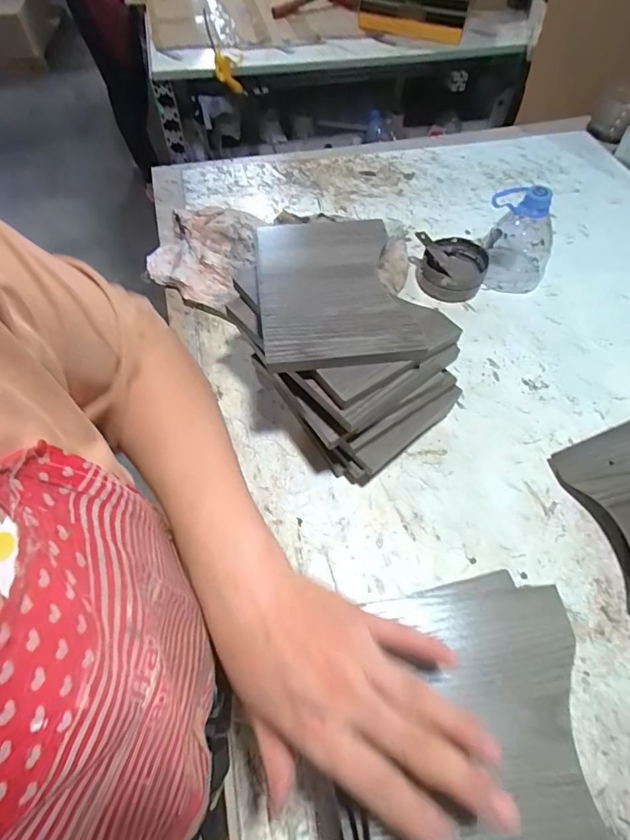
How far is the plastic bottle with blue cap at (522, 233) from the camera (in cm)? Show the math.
Opposite edges: (517, 187), (517, 294)
Actual size ≈ 14.6 cm
Size in the image = 294 - 187 = 107 px
Focal length ≈ 420 px
Depth = focal length · actual size / size in the image = 420 · 14.6 / 107 = 57.3 cm
